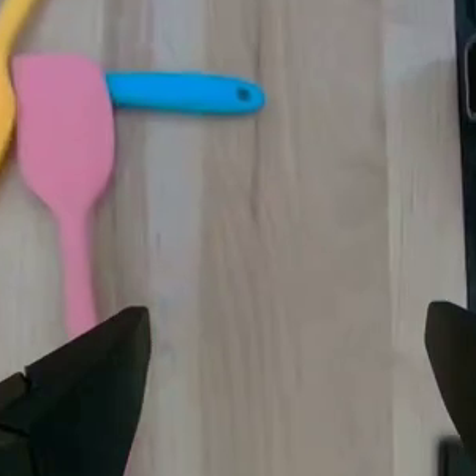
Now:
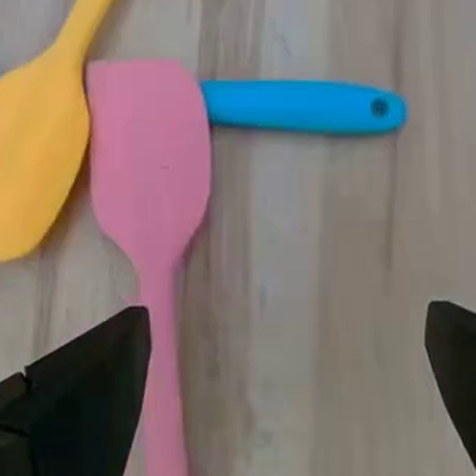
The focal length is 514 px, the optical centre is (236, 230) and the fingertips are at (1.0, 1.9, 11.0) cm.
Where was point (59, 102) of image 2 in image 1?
out of view
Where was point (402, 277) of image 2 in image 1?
[267, 227]
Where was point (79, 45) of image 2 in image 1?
[6, 41]
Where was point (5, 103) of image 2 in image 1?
out of view
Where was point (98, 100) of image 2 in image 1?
[22, 85]
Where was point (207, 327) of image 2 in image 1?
[115, 263]
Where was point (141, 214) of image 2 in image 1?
[60, 174]
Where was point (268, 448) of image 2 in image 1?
[166, 355]
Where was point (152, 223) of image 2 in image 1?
[69, 183]
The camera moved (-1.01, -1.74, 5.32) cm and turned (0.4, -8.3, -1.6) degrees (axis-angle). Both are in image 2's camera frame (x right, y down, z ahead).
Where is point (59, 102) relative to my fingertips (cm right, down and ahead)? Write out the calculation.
In image 1: out of view, so can't triangulate
Depth ≈ 16.1 cm
Right of the camera = (x - centre x) × depth / focal length = (59 - 236) × 16.1 / 514 = -5.5 cm
Down from the camera = (y - centre y) × depth / focal length = (102 - 230) × 16.1 / 514 = -4.0 cm
Offset = (right, down, depth) - fingertips = (-5.5, -4.0, 16.1) - (1.0, 1.9, 11.0) = (-6.5, -5.9, 5.1) cm
Between the fingers? no
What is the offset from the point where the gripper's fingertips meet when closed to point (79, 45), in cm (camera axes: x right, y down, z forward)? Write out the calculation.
In image 1: (6, 41)
Lens distortion: small, but the shift is too small to rely on once the turn is undone
Depth ≈ 16.4 cm
Right of the camera = (x - centre x) × depth / focal length = (79 - 236) × 16.4 / 514 = -5.0 cm
Down from the camera = (y - centre y) × depth / focal length = (45 - 230) × 16.4 / 514 = -5.9 cm
Offset = (right, down, depth) - fingertips = (-5.0, -5.9, 16.4) - (1.0, 1.9, 11.0) = (-6.0, -7.8, 5.4) cm
Between the fingers? no
